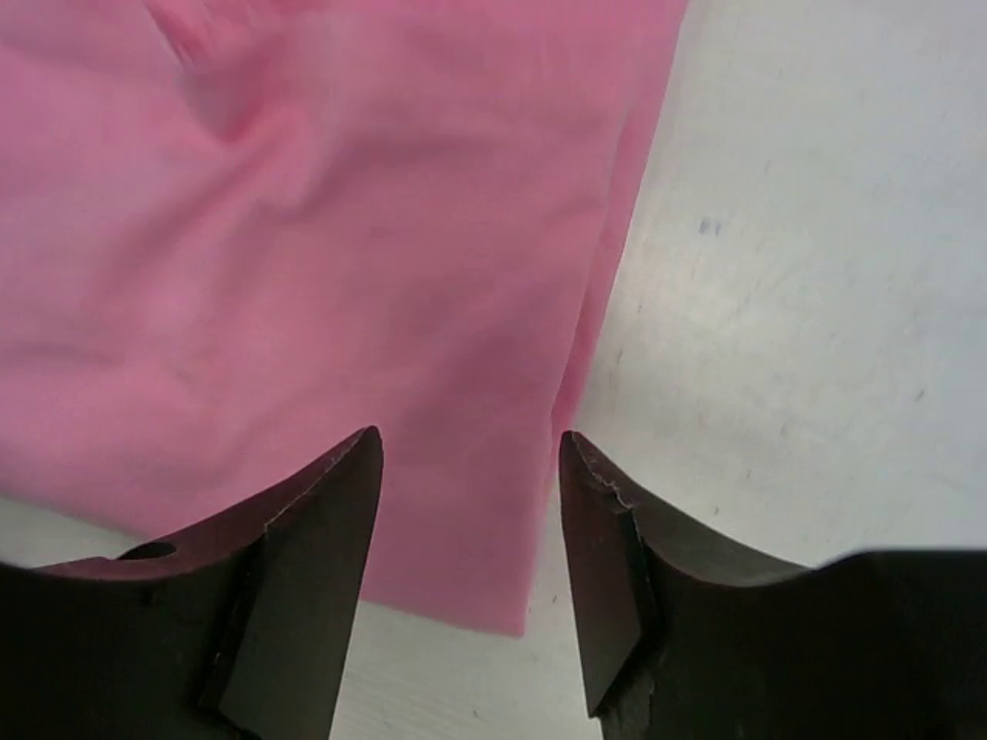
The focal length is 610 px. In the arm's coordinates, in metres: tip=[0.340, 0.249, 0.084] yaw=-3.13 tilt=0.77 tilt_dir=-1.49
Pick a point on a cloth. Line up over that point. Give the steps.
Cloth: pixel (299, 222)
Spot straight below the gripper: (489, 403)
Error right in the picture: about -0.068 m
Error up in the picture: about 0.064 m
Picture right, in the arm's axes = (cos(yaw), sin(yaw)) = (cos(-3.13), sin(-3.13)) = (-1.000, -0.012)
Picture up, in the arm's axes = (-sin(yaw), cos(yaw)) = (0.012, -1.000)
Move = error right * picture right + error up * picture up = -0.068 * (-1.000, -0.012) + 0.064 * (0.012, -1.000) = (0.069, -0.063) m
New position = tip + move = (0.340, 0.249) + (0.069, -0.063) = (0.409, 0.186) m
Length of the move = sqrt(0.069^2 + (-0.063)^2) = 0.093 m
Lined up before moving (within 0.02 m)? 0.093 >= 0.02, so no
